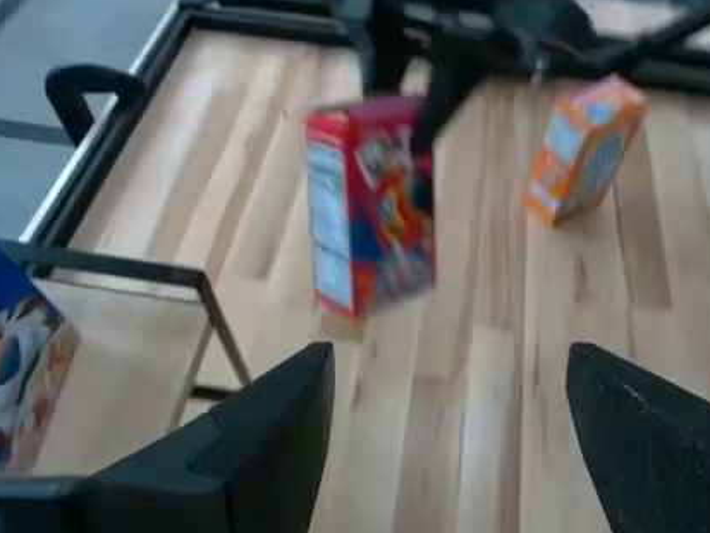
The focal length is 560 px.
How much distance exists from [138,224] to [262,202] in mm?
113

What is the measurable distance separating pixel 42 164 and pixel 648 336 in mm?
1809

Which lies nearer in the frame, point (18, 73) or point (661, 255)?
point (661, 255)

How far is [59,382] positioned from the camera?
284mm

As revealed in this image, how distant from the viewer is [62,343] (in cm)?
28.6

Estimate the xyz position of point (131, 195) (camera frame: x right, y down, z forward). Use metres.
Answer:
(-0.211, -0.068, 0.553)

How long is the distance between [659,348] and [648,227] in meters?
0.13

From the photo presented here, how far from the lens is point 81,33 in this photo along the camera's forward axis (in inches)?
84.13

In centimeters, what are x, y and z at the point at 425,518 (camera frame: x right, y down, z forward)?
(5.0, 17.6, 38.4)

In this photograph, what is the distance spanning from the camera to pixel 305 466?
0.281ft

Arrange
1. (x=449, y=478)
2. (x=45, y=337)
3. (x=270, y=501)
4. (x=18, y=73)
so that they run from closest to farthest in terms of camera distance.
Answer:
(x=270, y=501) → (x=45, y=337) → (x=449, y=478) → (x=18, y=73)

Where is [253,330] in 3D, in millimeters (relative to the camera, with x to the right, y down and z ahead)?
(-82, 53, 468)

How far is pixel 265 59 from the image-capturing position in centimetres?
66.6

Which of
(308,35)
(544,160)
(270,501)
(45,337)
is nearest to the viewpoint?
(270,501)

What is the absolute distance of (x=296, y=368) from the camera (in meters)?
0.09

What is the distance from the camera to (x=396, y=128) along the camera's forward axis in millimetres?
317

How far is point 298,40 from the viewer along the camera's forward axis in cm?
68.3

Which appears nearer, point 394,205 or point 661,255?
point 394,205

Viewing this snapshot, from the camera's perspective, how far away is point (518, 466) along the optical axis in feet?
1.31

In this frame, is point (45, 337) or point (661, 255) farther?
point (661, 255)

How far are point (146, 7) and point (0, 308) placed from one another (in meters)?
2.32

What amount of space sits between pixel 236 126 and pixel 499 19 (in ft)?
1.26

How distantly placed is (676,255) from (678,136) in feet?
0.56
